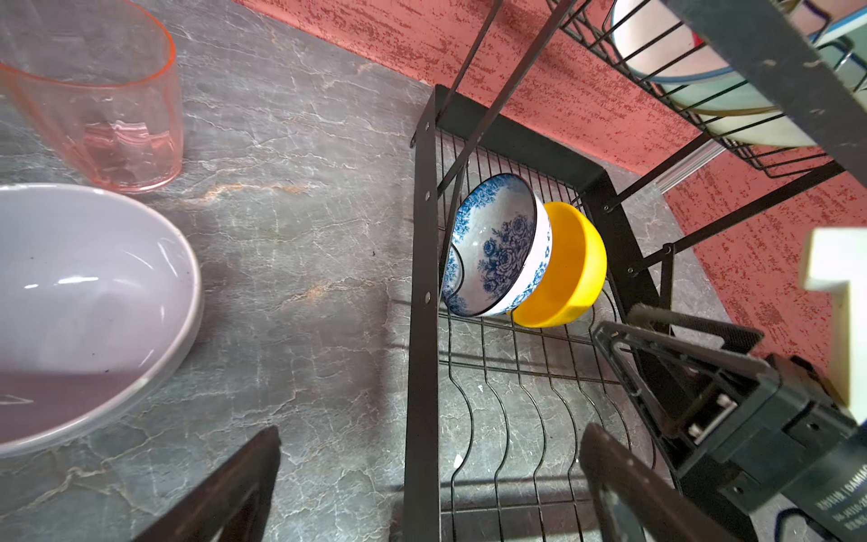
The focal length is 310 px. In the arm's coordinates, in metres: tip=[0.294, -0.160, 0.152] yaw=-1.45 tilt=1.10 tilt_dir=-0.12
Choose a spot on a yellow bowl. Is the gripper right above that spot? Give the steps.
Yellow bowl: pixel (567, 292)
Going straight down, the gripper lands at: (335, 466)
Error right in the image ~ 0.144 m
Error up in the image ~ 0.108 m
Image right, in the arm's axes = (cos(yaw), sin(yaw)) = (cos(-1.45), sin(-1.45)) = (0.121, -0.993)
Image up, in the arm's axes = (-sin(yaw), cos(yaw)) = (0.993, 0.121)
Move = error right * image right + error up * image up = 0.144 * (0.121, -0.993) + 0.108 * (0.993, 0.121) = (0.125, -0.130) m
Goal = tip + move = (0.294, -0.160) + (0.125, -0.130) = (0.419, -0.290) m
Length of the move = sqrt(0.125**2 + (-0.130)**2) = 0.180 m
Lined up (within 0.02 m)? 0.180 >= 0.02, so no
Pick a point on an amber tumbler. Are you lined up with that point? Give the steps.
Amber tumbler: pixel (88, 64)
Going straight down, the gripper lands at: (335, 466)
Error right in the image ~ -0.205 m
Error up in the image ~ 0.209 m
Image right, in the arm's axes = (cos(yaw), sin(yaw)) = (cos(-1.45), sin(-1.45)) = (0.121, -0.993)
Image up, in the arm's axes = (-sin(yaw), cos(yaw)) = (0.993, 0.121)
Move = error right * image right + error up * image up = -0.205 * (0.121, -0.993) + 0.209 * (0.993, 0.121) = (0.183, 0.229) m
Goal = tip + move = (0.294, -0.160) + (0.183, 0.229) = (0.477, 0.069) m
Length of the move = sqrt(0.183**2 + 0.229**2) = 0.293 m
Lined up (within 0.02 m)? 0.293 >= 0.02, so no
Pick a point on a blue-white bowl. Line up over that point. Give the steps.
Blue-white bowl: pixel (501, 238)
Going straight down, the gripper lands at: (335, 466)
Error right in the image ~ 0.119 m
Error up in the image ~ 0.178 m
Image right, in the arm's axes = (cos(yaw), sin(yaw)) = (cos(-1.45), sin(-1.45)) = (0.121, -0.993)
Image up, in the arm's axes = (-sin(yaw), cos(yaw)) = (0.993, 0.121)
Move = error right * image right + error up * image up = 0.119 * (0.121, -0.993) + 0.178 * (0.993, 0.121) = (0.191, -0.097) m
Goal = tip + move = (0.294, -0.160) + (0.191, -0.097) = (0.485, -0.257) m
Length of the move = sqrt(0.191**2 + (-0.097)**2) = 0.214 m
Lined up before moving (within 0.02 m)? 0.214 >= 0.02, so no
